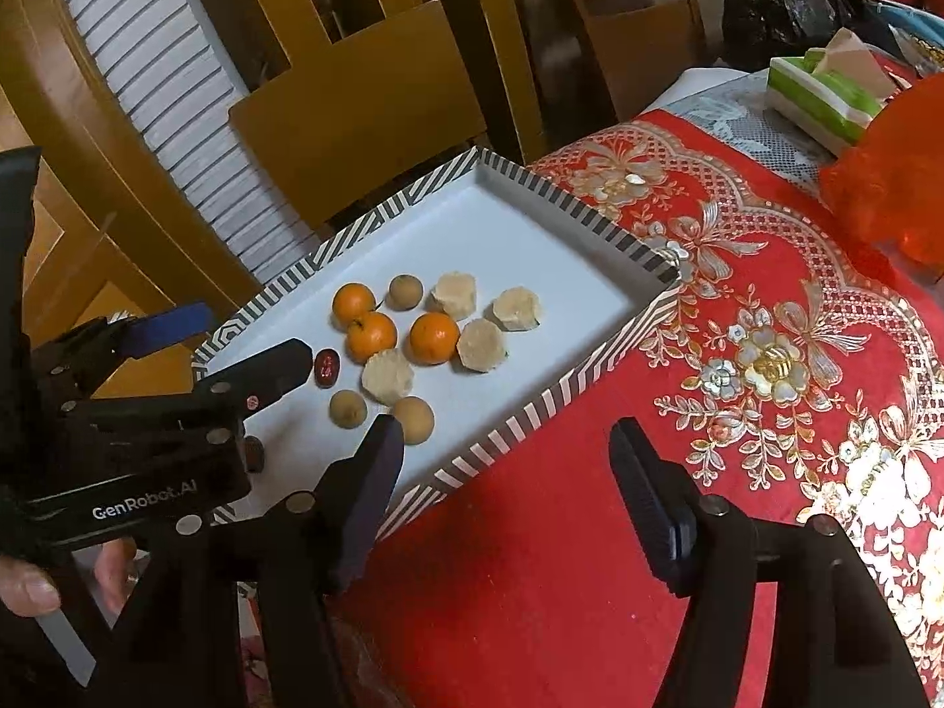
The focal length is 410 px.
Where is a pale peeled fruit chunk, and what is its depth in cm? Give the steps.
Pixel: (516, 306)
Endpoints: (492, 308), (541, 308)
Apparent span = 541 - 492 = 49 px
Actual span ≈ 3.2 cm
Depth = focal length × actual span / apparent span = 410 × 3.2 / 49 = 26.8 cm
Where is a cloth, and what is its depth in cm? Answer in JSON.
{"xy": [806, 381], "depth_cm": 19.7}
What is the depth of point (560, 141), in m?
0.891
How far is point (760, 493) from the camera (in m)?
0.172
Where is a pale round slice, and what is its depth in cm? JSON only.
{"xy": [387, 375], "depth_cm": 24.7}
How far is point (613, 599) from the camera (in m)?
0.163
